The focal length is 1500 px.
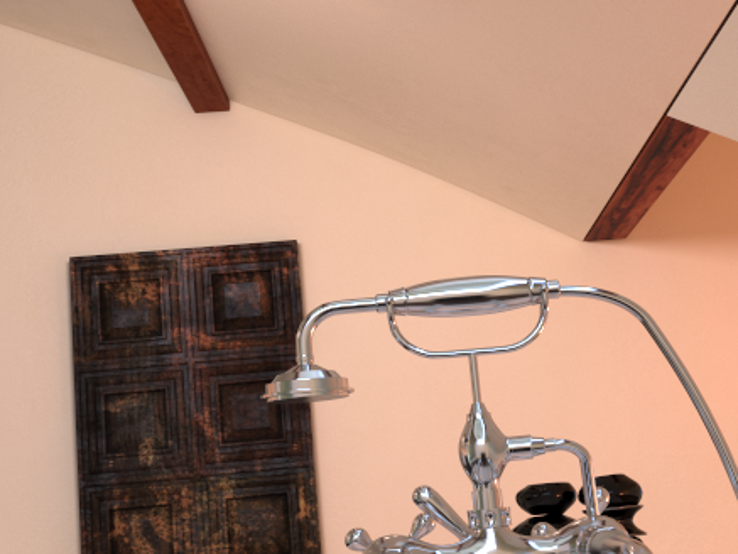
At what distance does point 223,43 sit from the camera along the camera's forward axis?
12.8 feet

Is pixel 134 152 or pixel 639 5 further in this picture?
pixel 134 152

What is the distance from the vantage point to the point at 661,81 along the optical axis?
277 cm

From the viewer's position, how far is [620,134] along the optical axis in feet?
10.5

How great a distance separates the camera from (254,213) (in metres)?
4.47

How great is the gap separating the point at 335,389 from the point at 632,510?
181cm

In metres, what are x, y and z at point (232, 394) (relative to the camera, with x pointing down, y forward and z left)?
(0.33, 4.31, 0.38)

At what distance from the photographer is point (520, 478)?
4.31m

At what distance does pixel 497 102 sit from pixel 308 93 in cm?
83

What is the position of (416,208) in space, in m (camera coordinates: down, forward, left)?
(-0.20, 4.46, -0.14)

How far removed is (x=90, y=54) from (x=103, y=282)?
72 centimetres

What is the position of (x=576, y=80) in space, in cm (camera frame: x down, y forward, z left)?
(-40, 299, -42)

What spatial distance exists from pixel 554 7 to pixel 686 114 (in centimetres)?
37

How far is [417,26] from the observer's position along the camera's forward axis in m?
3.13

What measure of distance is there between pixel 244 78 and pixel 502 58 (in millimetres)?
1290

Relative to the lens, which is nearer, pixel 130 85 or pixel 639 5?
pixel 639 5

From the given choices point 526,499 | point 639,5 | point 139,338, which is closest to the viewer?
point 639,5

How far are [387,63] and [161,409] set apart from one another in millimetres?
1346

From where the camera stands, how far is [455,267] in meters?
4.42

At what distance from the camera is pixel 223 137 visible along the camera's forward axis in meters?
4.52

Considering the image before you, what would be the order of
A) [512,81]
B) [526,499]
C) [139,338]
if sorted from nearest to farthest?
[526,499] → [512,81] → [139,338]

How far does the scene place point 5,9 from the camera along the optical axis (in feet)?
14.5
